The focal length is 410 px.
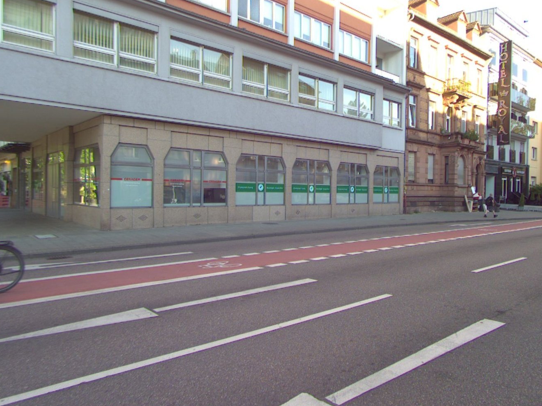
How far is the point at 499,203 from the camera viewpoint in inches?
1238

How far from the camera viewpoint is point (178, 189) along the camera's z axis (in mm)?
17238

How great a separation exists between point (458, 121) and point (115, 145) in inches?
1043

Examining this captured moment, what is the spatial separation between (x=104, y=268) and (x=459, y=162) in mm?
27537

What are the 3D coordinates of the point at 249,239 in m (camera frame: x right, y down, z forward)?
(-0.73, 1.18, 13.79)

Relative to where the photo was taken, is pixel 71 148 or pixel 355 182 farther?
pixel 355 182

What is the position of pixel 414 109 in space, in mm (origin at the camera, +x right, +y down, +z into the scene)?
(10030, -6291, 28063)

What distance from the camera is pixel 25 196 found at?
1010 inches

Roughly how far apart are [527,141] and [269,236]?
126ft

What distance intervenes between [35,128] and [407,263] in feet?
56.5

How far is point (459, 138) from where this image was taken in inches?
1146

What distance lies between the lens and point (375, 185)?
81.5ft

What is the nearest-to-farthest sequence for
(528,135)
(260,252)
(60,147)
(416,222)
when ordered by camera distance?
1. (260,252)
2. (60,147)
3. (416,222)
4. (528,135)

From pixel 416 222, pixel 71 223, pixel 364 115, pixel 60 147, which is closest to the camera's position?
pixel 71 223

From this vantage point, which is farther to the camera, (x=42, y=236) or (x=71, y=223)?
(x=71, y=223)

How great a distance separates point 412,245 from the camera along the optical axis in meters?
11.9

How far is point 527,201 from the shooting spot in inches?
1389

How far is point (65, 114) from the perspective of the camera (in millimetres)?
14835

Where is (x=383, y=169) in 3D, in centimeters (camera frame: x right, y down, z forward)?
(708, -201, 2544)

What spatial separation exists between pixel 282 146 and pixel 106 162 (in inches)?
329

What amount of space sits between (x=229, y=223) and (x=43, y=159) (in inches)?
417

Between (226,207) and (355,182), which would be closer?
(226,207)

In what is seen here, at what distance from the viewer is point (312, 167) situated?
21925mm
